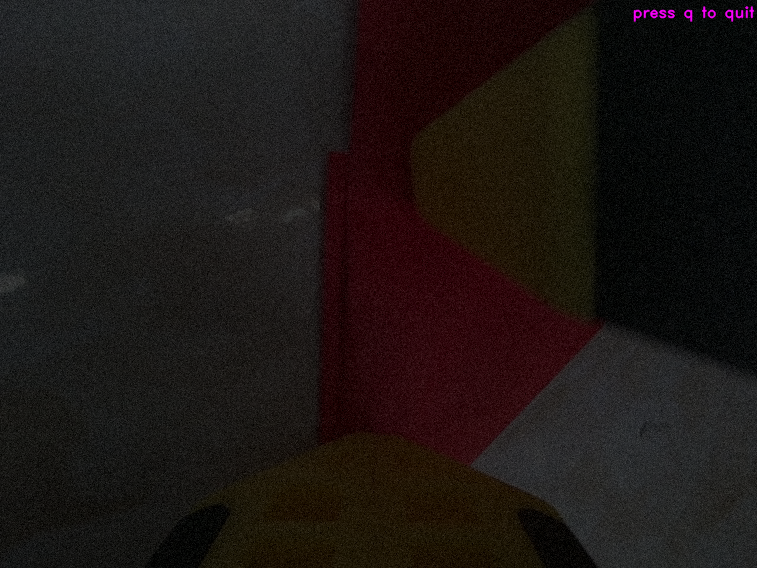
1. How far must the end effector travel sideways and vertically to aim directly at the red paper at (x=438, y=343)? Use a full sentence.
Depth aside, aligning with the red paper at (x=438, y=343) needs a move of 1.3 centimetres right and 1.8 centimetres up.
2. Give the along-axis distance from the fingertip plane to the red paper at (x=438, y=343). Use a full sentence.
The approach depth from the fingertips to the red paper at (x=438, y=343) is about 1.4 centimetres.
